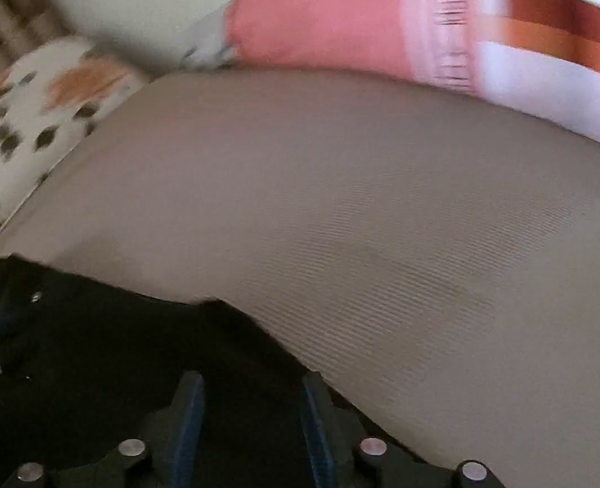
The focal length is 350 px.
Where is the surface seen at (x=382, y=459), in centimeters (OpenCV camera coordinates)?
(2.1, 5.0, 7.0)

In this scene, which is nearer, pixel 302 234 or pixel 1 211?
pixel 302 234

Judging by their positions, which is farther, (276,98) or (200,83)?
(200,83)

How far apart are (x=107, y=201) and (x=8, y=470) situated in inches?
11.88

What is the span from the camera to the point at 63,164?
1.521ft

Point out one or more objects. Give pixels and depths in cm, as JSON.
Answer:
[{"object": "pants", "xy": [118, 361], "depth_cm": 20.2}]

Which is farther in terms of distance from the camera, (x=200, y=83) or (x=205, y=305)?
(x=200, y=83)

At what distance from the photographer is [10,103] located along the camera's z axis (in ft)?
1.591

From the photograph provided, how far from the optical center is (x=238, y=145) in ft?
1.145

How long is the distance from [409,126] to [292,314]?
8.63 inches

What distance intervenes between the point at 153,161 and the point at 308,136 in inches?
7.20

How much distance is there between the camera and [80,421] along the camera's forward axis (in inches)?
7.06

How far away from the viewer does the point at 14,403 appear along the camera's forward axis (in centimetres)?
18.7

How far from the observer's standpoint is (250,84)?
0.444m

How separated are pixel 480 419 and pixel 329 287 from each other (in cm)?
12.6

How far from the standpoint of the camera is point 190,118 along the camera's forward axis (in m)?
0.421

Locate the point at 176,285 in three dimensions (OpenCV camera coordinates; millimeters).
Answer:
(-94, 30, 252)

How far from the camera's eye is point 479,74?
0.919ft
